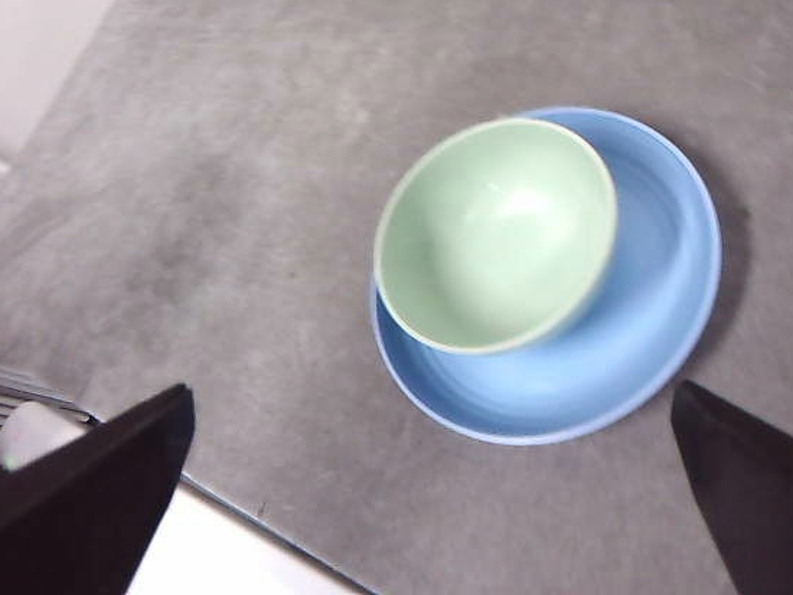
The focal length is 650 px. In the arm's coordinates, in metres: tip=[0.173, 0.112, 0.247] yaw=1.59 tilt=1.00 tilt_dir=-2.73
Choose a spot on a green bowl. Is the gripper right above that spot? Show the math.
Green bowl: pixel (496, 234)
Spot straight below the gripper: (689, 535)
Error right in the image ≈ -0.078 m
Error up in the image ≈ 0.172 m
Image right, in the arm's axes = (cos(yaw), sin(yaw)) = (cos(1.59), sin(1.59)) = (-0.019, 1.000)
Image up, in the arm's axes = (-sin(yaw), cos(yaw)) = (-1.000, -0.019)
Move = error right · image right + error up · image up = -0.078 · (-0.019, 1.000) + 0.172 · (-1.000, -0.019) = (-0.171, -0.081) m
Goal = tip + move = (0.173, 0.112) + (-0.171, -0.081) = (0.002, 0.031) m
Distance to move = √((-0.171)² + (-0.081)²) = 0.189 m
Lined up (within 0.02 m)? 0.189 ≥ 0.02, so no
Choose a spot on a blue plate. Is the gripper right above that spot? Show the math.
Blue plate: pixel (557, 389)
Spot straight below the gripper: (689, 535)
Error right in the image ≈ -0.052 m
Error up in the image ≈ 0.072 m
Image right, in the arm's axes = (cos(yaw), sin(yaw)) = (cos(1.59), sin(1.59)) = (-0.019, 1.000)
Image up, in the arm's axes = (-sin(yaw), cos(yaw)) = (-1.000, -0.019)
Move = error right · image right + error up · image up = -0.052 · (-0.019, 1.000) + 0.072 · (-1.000, -0.019) = (-0.071, -0.053) m
Goal = tip + move = (0.173, 0.112) + (-0.071, -0.053) = (0.102, 0.059) m
Distance to move = √((-0.071)² + (-0.053)²) = 0.089 m
Lined up (within 0.02 m)? 0.089 ≥ 0.02, so no
